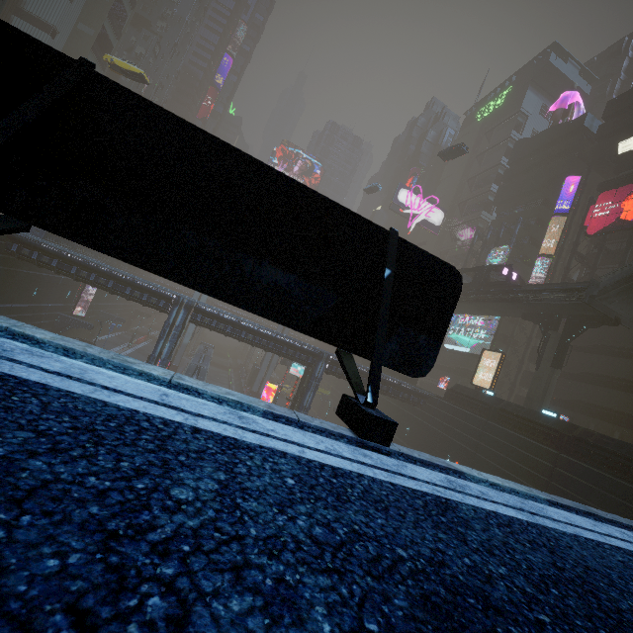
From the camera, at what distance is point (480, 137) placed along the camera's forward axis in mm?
73938

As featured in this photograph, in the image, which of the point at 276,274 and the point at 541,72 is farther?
the point at 541,72

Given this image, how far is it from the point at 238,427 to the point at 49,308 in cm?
4121

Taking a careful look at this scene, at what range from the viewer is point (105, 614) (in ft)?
2.54

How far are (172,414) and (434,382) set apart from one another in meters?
53.0

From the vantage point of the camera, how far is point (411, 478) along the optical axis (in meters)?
2.77

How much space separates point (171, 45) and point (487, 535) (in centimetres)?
9272

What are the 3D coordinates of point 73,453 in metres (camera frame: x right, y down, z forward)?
(-1.01, 0.57, 1.32)

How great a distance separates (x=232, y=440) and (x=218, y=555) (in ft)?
3.28

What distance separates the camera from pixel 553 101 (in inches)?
2621

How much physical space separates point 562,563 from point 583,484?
77.5 feet

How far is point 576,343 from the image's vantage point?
110 feet

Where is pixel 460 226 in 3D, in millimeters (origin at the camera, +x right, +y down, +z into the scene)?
(31146, -19373, 68500)

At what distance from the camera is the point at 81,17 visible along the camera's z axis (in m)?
47.7

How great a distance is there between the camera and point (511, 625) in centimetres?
134

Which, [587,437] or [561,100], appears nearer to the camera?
[587,437]

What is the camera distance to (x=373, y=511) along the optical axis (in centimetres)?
186

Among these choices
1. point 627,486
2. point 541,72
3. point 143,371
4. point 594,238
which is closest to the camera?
point 143,371

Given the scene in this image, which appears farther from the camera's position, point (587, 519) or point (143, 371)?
point (587, 519)

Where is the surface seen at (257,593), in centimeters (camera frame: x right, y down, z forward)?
(-19, 88, 100)

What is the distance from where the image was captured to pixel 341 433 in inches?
128

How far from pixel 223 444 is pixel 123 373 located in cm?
123

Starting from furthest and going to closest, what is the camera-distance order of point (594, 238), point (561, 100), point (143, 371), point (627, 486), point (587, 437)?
point (561, 100) → point (594, 238) → point (587, 437) → point (627, 486) → point (143, 371)
